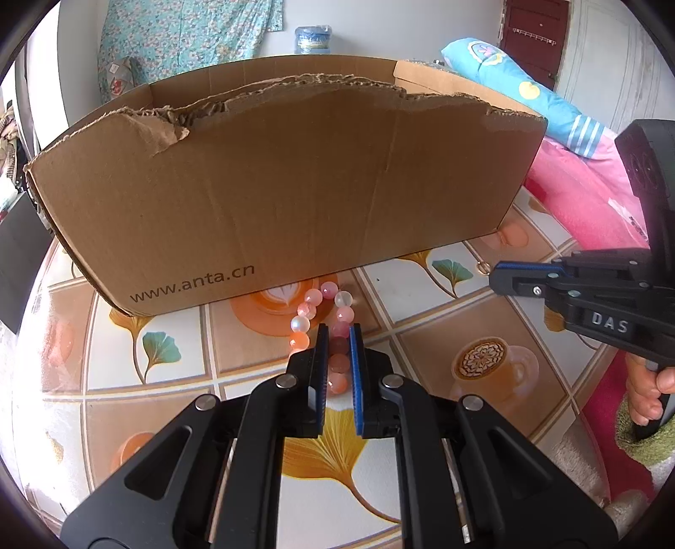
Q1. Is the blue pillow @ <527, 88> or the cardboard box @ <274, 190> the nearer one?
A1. The cardboard box, I think.

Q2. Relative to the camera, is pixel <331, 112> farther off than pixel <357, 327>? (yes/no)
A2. No

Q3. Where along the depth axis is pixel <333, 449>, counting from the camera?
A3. Approximately 9.5 cm.

